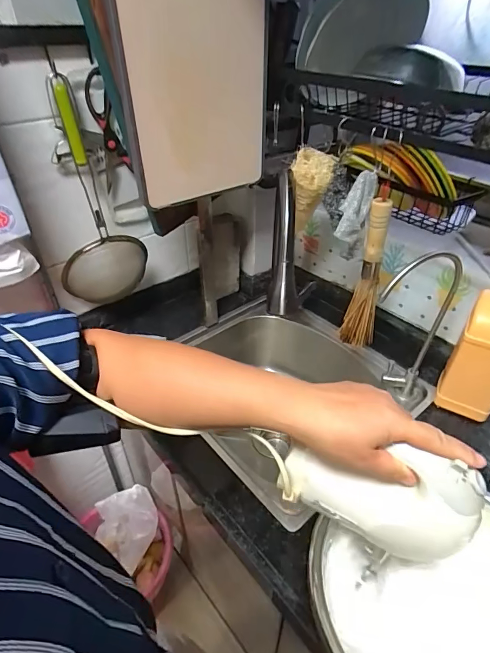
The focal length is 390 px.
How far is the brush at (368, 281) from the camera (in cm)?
62.1
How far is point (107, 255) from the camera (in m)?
0.68
